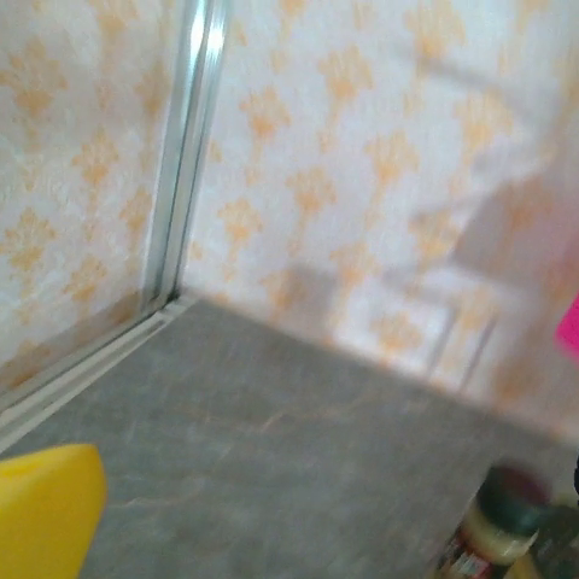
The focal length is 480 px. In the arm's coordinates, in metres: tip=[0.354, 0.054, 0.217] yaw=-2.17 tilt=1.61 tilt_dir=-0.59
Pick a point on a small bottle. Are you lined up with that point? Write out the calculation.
Small bottle: at (497, 524)
Where the gripper would land, going straight down: below the image
Offset right in the image ≈ 0.130 m
Offset up in the image ≈ 0.122 m
Image right, in the arm's axes = (cos(yaw), sin(yaw)) = (cos(-2.17), sin(-2.17)) = (-0.564, -0.826)
Image up, in the arm's axes = (-sin(yaw), cos(yaw)) = (0.826, -0.564)
Move = offset right · image right + offset up · image up = 0.130 · (-0.564, -0.826) + 0.122 · (0.826, -0.564) = (0.027, -0.176) m
Goal = tip + move = (0.354, 0.054) + (0.027, -0.176) = (0.381, -0.122) m
Length of the move = √(0.027² + (-0.176)²) = 0.178 m
Lined up (within 0.02 m)? 0.178 ≥ 0.02, so no
